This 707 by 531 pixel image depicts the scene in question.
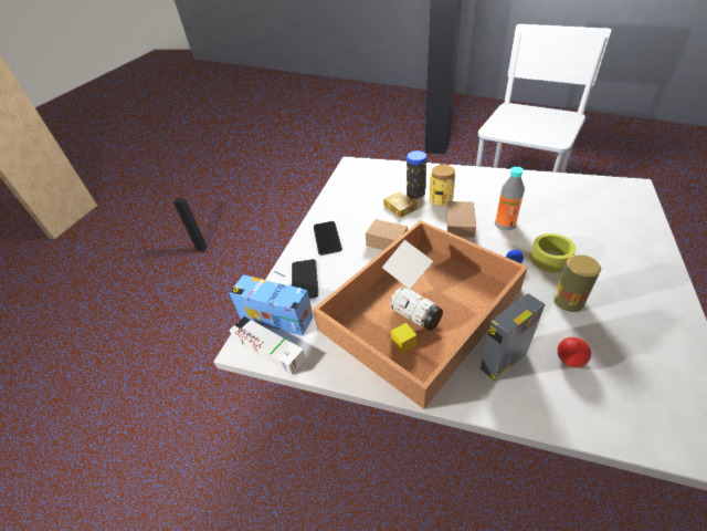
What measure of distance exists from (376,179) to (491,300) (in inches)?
24.74

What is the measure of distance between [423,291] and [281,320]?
35.2 cm

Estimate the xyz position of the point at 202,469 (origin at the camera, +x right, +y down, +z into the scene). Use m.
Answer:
(-0.525, 0.710, 1.379)

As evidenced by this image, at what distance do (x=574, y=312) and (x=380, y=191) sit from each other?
0.69 m

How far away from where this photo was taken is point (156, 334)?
1.84 meters

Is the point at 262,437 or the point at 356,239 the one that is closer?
the point at 356,239

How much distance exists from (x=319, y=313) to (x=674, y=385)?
2.307ft

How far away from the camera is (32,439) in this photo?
1.52 metres

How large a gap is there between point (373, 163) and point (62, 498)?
158.7 centimetres

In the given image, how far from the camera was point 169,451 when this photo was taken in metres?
1.44

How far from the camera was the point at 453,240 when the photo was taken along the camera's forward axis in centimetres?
101.3

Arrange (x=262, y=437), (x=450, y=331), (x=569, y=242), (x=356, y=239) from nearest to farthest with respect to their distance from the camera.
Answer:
(x=450, y=331) → (x=569, y=242) → (x=356, y=239) → (x=262, y=437)

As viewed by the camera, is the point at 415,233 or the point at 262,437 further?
the point at 262,437

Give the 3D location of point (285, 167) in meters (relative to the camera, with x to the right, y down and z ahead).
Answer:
(-0.492, -0.708, 2.867)

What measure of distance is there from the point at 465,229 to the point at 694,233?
168.2cm

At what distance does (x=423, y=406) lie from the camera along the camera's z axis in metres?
0.76

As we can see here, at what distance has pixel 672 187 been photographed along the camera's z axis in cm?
229.8

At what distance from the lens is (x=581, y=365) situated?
0.77 meters

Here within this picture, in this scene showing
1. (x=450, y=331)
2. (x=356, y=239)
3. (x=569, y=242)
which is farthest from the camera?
(x=356, y=239)

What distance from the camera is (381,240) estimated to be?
1081 millimetres

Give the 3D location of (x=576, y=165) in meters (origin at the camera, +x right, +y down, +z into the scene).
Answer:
(1.435, -0.644, 2.554)

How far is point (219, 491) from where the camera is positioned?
1323 mm
